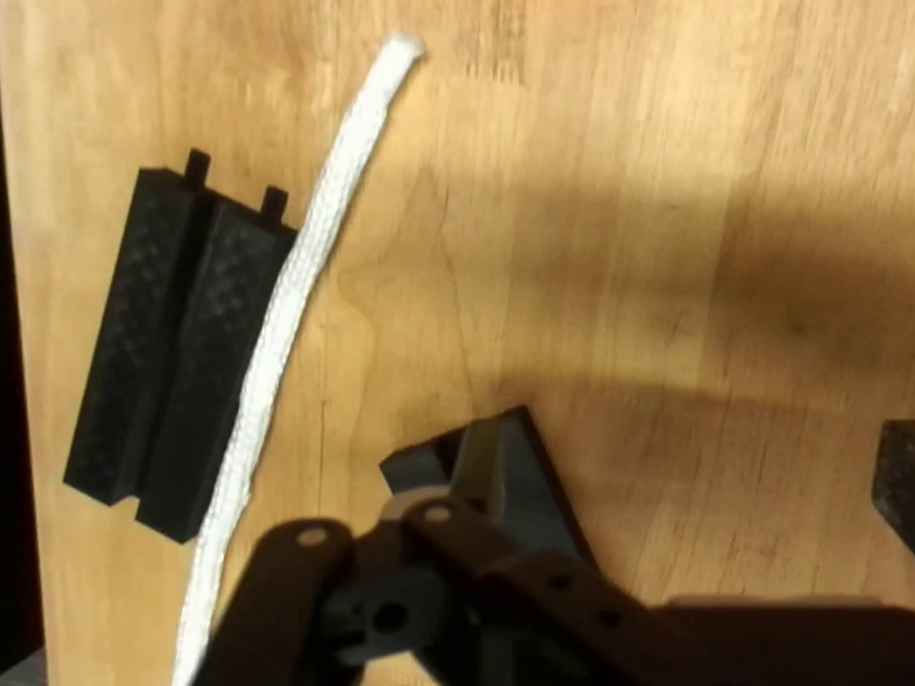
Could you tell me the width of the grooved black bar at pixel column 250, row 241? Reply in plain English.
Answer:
The physical width of the grooved black bar at pixel column 250, row 241 comes out to 0.030 m.
